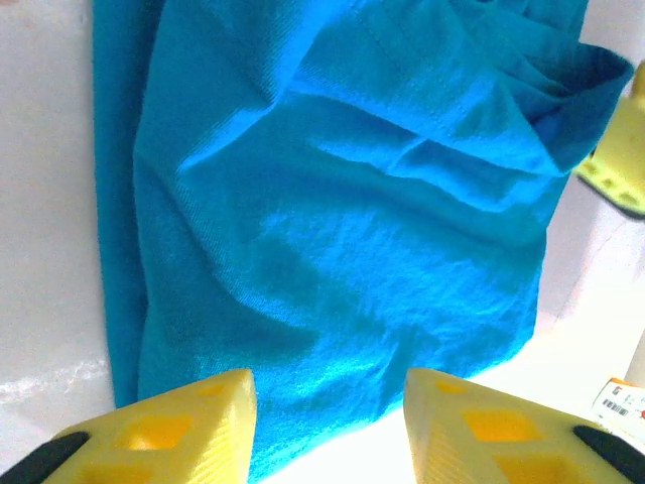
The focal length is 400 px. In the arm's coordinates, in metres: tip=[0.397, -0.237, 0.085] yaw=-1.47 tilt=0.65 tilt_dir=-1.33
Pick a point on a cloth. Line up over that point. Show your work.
Cloth: at (333, 175)
Going straight down, the gripper lands at: (240, 307)
Offset right in the image ≈ 0.040 m
Offset up in the image ≈ 0.038 m
Image right, in the arm's axes = (cos(yaw), sin(yaw)) = (cos(-1.47), sin(-1.47)) = (0.101, -0.995)
Image up, in the arm's axes = (-sin(yaw), cos(yaw)) = (0.995, 0.101)
Move = offset right × image right + offset up × image up = 0.040 × (0.101, -0.995) + 0.038 × (0.995, 0.101) = (0.042, -0.036) m
Target = tip + move = (0.397, -0.237) + (0.042, -0.036) = (0.439, -0.273) m
Distance to move = √(0.042² + (-0.036)²) = 0.055 m
Lined up to begin with (within 0.02 m)? 0.055 ≥ 0.02, so no
